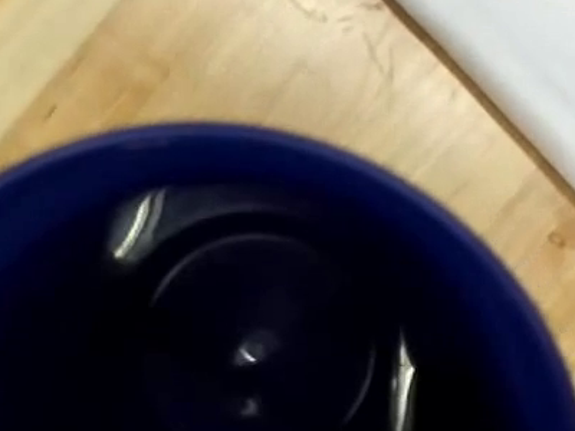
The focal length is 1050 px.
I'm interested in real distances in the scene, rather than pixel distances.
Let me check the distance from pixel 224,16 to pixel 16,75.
My estimate is 0.07 metres.
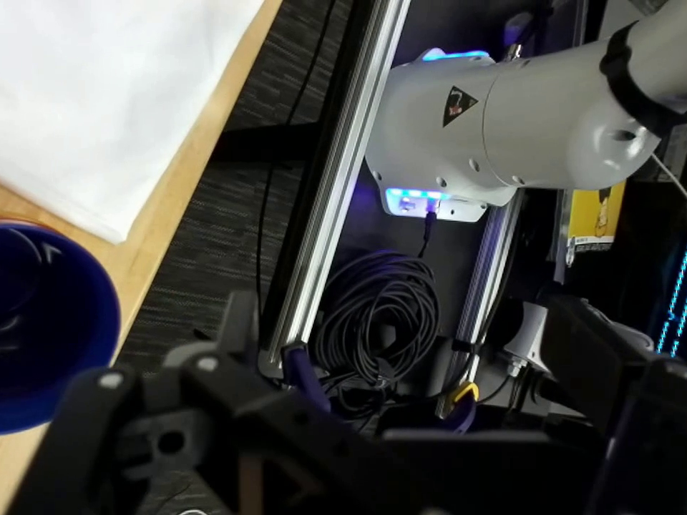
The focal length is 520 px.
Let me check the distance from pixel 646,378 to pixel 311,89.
My estimate is 1.70 metres.
